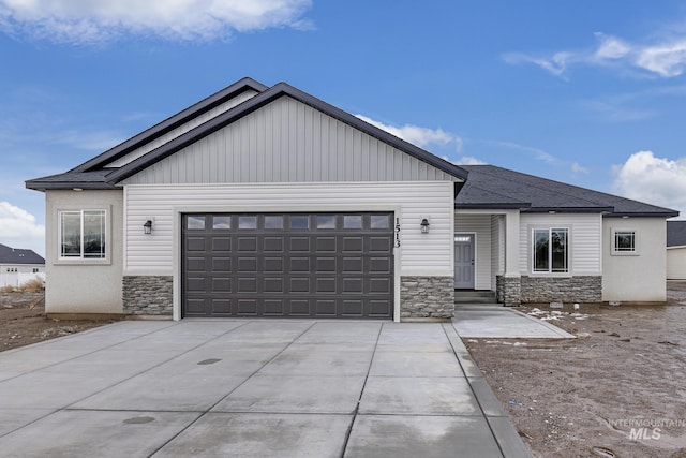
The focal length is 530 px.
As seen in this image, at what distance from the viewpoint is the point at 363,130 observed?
13.0m

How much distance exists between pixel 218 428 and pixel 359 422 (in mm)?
1433

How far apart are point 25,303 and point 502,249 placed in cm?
1762

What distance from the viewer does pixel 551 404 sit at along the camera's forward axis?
627cm

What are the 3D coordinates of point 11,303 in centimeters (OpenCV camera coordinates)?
(-1266, 282, 2011)

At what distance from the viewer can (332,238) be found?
1347cm

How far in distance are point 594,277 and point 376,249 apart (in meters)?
9.49

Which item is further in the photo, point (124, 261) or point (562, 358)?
point (124, 261)

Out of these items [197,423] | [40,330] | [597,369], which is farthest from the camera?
[40,330]

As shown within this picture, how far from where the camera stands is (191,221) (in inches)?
546

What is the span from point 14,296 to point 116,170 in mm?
12950

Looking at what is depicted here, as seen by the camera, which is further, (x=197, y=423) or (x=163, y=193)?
(x=163, y=193)

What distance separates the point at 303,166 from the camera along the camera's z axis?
1336 centimetres

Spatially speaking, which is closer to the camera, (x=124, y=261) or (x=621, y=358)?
(x=621, y=358)

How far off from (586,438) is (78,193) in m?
13.5

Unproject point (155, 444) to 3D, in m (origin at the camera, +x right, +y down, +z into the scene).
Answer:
(-1.73, 1.99, 4.87)

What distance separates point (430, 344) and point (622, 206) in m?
13.0

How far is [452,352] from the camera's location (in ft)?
30.5

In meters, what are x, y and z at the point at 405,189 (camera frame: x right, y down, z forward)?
(1.56, -0.99, 13.15)

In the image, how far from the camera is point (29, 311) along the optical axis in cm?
1670

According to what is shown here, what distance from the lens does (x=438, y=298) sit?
42.9 ft

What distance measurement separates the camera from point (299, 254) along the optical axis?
13.5m

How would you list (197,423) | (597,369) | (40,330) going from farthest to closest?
(40,330) > (597,369) > (197,423)
